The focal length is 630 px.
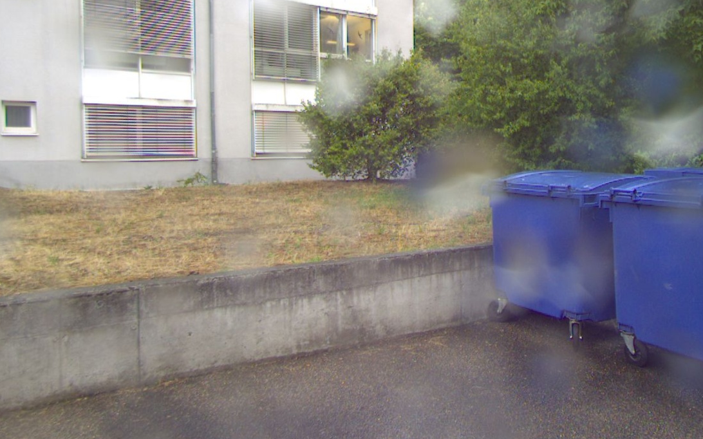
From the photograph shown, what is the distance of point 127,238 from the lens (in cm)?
647

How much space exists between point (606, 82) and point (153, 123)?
37.0ft

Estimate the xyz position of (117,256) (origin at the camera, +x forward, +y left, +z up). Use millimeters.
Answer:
(5499, 1934, -285)

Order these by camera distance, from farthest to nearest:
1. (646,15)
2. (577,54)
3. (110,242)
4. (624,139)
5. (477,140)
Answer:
(477,140), (577,54), (624,139), (646,15), (110,242)

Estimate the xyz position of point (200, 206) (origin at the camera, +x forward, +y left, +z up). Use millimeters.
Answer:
(9669, 2228, 192)

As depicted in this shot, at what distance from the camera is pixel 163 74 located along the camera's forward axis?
54.4ft

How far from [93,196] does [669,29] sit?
9.41 metres

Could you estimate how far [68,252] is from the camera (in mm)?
5837

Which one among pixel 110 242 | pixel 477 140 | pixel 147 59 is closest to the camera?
pixel 110 242

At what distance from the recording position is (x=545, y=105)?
9617 millimetres

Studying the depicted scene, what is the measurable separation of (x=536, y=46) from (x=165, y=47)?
34.8 feet

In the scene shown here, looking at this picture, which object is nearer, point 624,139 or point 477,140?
point 624,139

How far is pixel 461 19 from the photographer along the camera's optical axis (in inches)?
425

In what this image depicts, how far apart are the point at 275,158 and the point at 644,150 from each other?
38.6 feet

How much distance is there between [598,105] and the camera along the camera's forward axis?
1094 centimetres

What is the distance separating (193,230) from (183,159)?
10.5 m

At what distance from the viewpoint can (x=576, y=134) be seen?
9402 mm

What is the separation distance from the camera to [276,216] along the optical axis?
322 inches

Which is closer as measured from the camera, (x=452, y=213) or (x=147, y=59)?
(x=452, y=213)

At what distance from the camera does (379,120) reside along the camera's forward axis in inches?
580

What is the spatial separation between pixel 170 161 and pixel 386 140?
598cm

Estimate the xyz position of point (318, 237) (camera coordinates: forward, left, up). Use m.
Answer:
(6.42, 0.32, -0.17)
